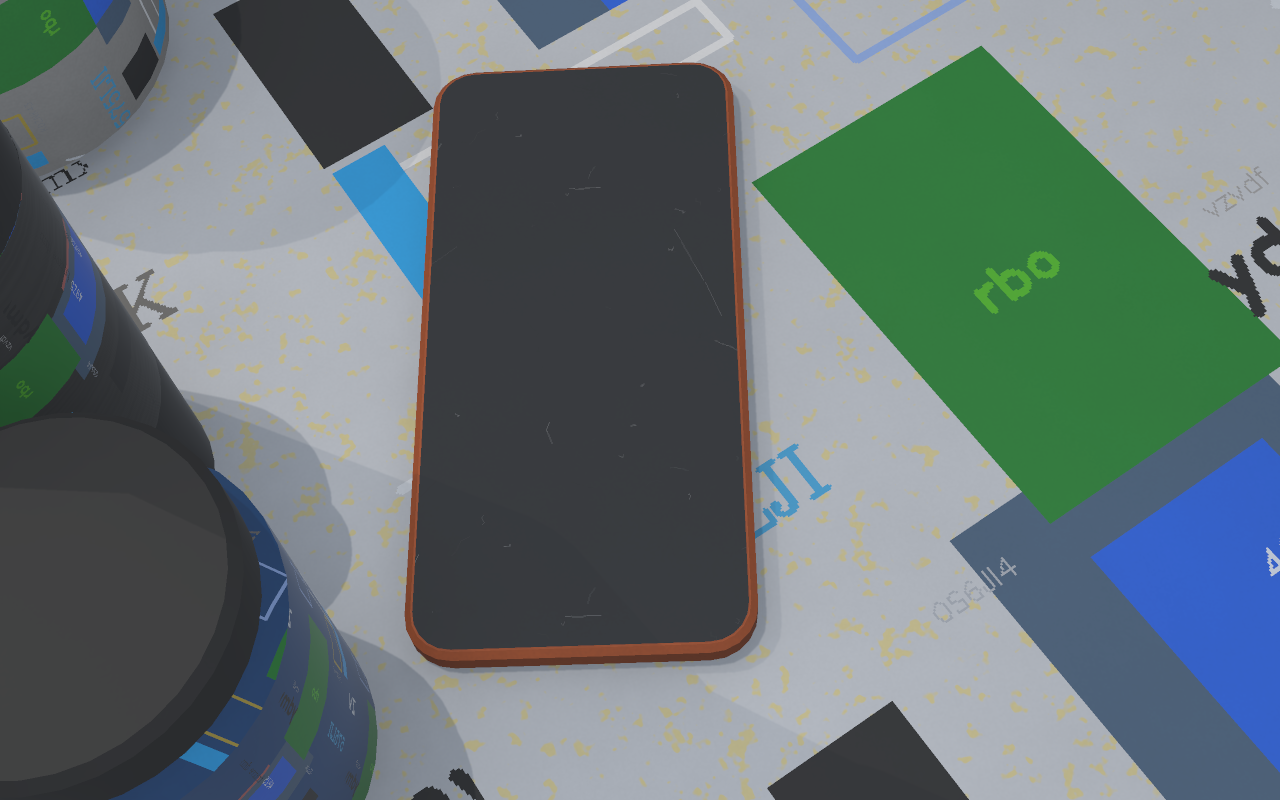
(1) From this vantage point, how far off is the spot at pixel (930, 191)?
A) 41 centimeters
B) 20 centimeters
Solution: A) 41 centimeters
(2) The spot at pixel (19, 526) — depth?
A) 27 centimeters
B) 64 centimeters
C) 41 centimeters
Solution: A) 27 centimeters
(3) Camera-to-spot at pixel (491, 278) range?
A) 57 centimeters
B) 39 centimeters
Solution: B) 39 centimeters
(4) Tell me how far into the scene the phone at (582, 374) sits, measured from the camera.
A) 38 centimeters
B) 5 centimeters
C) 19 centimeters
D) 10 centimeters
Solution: A) 38 centimeters
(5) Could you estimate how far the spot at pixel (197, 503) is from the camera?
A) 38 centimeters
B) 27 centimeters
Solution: B) 27 centimeters
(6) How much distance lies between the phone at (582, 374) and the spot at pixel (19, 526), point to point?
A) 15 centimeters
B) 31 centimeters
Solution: A) 15 centimeters
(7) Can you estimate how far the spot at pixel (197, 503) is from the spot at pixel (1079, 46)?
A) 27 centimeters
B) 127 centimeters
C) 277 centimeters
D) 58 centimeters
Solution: A) 27 centimeters
